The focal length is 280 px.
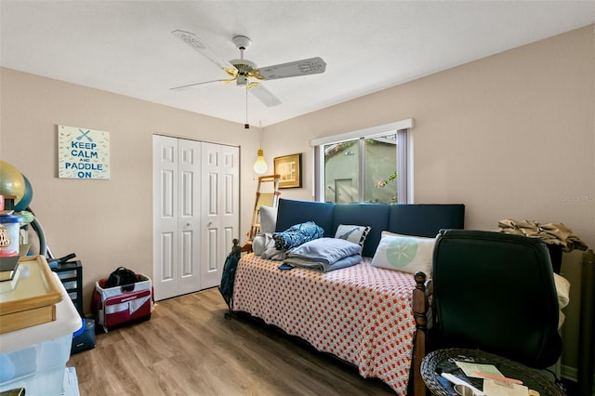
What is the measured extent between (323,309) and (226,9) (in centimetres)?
215

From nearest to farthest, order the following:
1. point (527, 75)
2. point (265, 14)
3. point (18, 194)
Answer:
point (18, 194), point (265, 14), point (527, 75)

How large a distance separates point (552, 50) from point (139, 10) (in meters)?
2.89

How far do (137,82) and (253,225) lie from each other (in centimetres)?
215

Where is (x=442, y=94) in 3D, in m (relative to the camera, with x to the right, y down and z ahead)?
(1.37, -0.97, 2.63)

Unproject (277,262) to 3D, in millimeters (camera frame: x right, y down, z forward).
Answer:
(-191, 617, 2668)

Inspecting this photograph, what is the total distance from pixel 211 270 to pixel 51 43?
2965 millimetres

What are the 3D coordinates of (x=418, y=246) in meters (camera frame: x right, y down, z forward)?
(0.98, 0.39, 2.25)

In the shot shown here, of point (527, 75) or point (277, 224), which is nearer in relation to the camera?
point (527, 75)

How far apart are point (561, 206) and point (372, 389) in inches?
73.5

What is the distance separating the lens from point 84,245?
9.46 ft

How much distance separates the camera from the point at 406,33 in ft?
6.58

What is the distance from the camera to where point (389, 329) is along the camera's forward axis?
69.0 inches

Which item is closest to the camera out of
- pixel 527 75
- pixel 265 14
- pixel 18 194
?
pixel 18 194

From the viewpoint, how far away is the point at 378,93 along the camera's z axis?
3104 millimetres

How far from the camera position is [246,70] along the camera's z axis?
203 cm

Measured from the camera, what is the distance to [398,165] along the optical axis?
2967 millimetres

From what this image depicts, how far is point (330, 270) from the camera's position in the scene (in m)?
2.31

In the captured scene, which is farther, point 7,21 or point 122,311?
point 122,311

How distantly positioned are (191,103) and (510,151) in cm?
335

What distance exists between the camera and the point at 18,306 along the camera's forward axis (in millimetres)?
467

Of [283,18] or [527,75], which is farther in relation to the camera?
[527,75]

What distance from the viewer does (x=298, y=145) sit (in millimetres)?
4012
